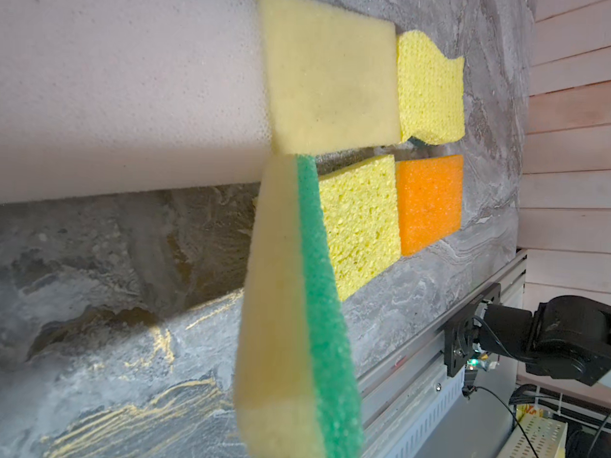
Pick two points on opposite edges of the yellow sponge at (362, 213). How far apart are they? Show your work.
Physical size ~ 7.6 cm
Edge pixels: (355, 164), (372, 278)
Size in the image = sqrt((372 - 355)**2 + (278 - 164)**2) = 115 px
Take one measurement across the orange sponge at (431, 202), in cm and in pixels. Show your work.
Physical size ~ 6.8 cm
Edge pixels: (428, 158), (434, 242)
Size in the image = sqrt((434 - 428)**2 + (242 - 158)**2) = 84 px
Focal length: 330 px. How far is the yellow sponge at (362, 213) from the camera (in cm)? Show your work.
Distance = focal length * physical size / size in the image = 330 * 7.6 / 115 = 21.8 cm
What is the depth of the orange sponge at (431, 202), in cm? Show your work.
Distance = focal length * physical size / size in the image = 330 * 6.8 / 84 = 26.7 cm
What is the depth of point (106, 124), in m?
0.106
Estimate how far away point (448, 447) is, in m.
0.431
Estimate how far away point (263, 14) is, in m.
0.141
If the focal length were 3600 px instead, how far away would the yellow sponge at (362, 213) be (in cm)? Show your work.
Distance = focal length * physical size / size in the image = 3600 * 7.6 / 115 = 237.9 cm
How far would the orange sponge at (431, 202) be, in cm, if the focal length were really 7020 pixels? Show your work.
Distance = focal length * physical size / size in the image = 7020 * 6.8 / 84 = 568.3 cm
